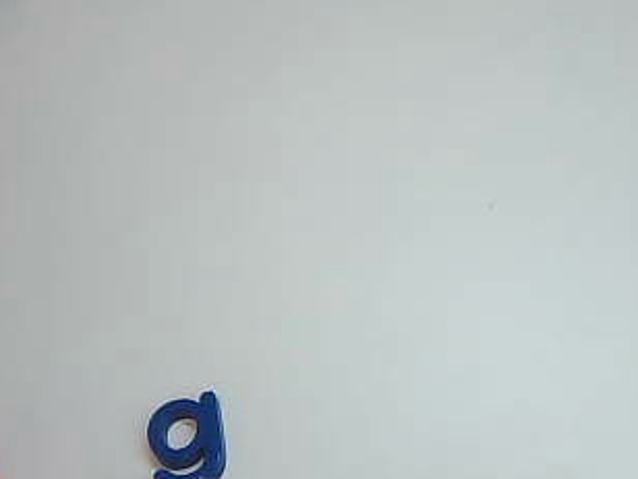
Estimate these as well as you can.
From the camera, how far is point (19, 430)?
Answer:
32.8 centimeters
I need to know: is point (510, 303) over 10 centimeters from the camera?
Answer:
Yes
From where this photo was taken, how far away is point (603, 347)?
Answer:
30.8 centimeters
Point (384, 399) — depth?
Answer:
31.1 centimeters
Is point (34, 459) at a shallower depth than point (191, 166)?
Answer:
Yes
